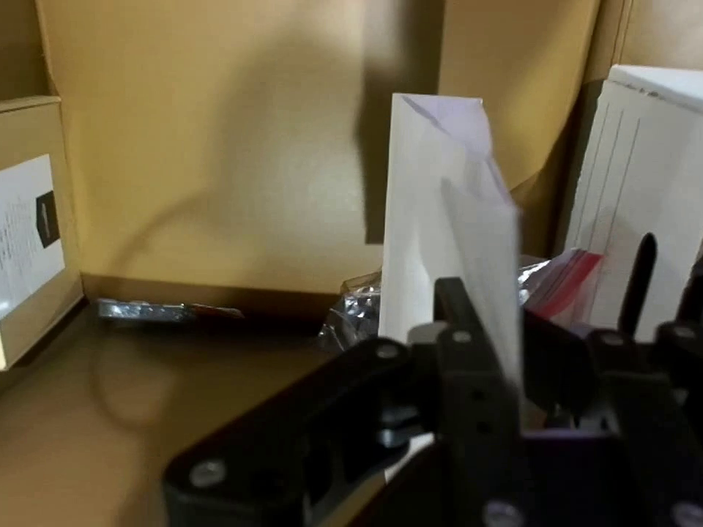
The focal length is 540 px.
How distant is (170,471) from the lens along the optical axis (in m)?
0.086

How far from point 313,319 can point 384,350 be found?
0.522 m

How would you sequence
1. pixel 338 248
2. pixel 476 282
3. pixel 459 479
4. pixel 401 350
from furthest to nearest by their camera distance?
pixel 338 248
pixel 476 282
pixel 401 350
pixel 459 479

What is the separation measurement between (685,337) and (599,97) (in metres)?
0.522

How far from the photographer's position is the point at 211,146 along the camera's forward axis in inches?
22.52

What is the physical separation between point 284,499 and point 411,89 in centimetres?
51.8

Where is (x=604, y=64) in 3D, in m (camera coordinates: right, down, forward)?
(0.268, -0.211, 0.560)

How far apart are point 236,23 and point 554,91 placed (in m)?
0.334

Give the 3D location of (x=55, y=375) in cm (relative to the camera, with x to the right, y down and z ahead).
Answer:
(-29.8, 11.4, 55.6)

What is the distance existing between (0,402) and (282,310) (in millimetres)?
284

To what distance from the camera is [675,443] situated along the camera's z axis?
80mm

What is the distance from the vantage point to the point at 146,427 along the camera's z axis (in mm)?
504

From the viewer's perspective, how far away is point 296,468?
0.292ft

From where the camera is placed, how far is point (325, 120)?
0.559 metres

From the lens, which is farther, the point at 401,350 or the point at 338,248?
the point at 338,248

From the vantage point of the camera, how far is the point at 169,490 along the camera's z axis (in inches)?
3.19

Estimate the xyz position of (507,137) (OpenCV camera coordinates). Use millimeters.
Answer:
(169, -137, 574)

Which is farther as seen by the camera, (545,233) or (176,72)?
(545,233)

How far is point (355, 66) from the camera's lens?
1.785 feet

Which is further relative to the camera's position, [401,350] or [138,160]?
[138,160]

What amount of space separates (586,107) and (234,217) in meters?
0.405

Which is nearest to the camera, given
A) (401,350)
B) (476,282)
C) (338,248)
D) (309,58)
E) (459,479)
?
(459,479)

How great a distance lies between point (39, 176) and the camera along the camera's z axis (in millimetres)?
544
